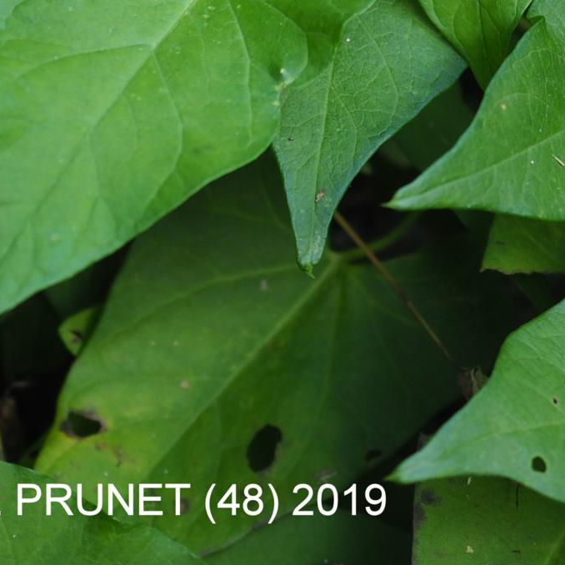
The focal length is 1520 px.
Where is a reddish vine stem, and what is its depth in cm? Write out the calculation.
Position in the image: (394, 286)
Edges: (335, 211), (462, 371)
Span in pixels = √((462 - 335)² + (371 - 211)²) = 204 px
Real span ≈ 3.7 cm
Depth = focal length × real span / span in pixels = 1520 × 3.7 / 204 = 27.6 cm
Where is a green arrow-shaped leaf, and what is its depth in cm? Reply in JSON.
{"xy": [137, 67], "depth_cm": 20.4}
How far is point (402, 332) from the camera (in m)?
0.276
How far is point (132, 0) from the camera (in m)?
0.212
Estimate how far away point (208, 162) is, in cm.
19.7
